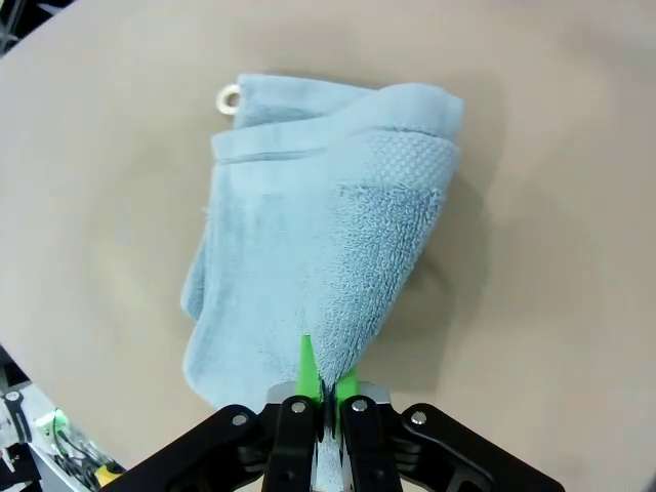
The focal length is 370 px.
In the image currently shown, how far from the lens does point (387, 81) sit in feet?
0.638

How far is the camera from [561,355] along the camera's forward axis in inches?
6.70

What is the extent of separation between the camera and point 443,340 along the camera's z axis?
0.646 feet

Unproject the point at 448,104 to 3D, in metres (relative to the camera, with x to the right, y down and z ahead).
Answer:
(0.051, -0.065, 0.146)

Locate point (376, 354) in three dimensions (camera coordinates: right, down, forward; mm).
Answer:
(28, 59, 213)

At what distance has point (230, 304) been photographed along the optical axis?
213mm

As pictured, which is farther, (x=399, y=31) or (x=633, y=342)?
(x=399, y=31)

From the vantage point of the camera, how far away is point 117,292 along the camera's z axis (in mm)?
308

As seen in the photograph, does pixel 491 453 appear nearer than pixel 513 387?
Yes

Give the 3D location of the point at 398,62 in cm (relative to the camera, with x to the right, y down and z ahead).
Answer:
(4.0, -11.0, 19.1)

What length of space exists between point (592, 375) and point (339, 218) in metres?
0.167

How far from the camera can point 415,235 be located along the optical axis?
134 millimetres

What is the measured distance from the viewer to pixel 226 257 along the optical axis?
0.212 m

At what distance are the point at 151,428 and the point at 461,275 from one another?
325 millimetres

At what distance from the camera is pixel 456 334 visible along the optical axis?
19.3cm

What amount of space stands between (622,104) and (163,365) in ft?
1.251

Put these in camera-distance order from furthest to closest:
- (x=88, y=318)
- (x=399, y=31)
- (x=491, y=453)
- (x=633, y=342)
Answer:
(x=88, y=318), (x=399, y=31), (x=633, y=342), (x=491, y=453)

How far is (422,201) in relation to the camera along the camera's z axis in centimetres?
13.3

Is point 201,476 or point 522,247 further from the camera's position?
point 522,247

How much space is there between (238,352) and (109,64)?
0.316m

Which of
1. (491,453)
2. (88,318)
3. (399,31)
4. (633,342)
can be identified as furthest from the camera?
(88,318)

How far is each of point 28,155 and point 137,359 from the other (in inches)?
14.03
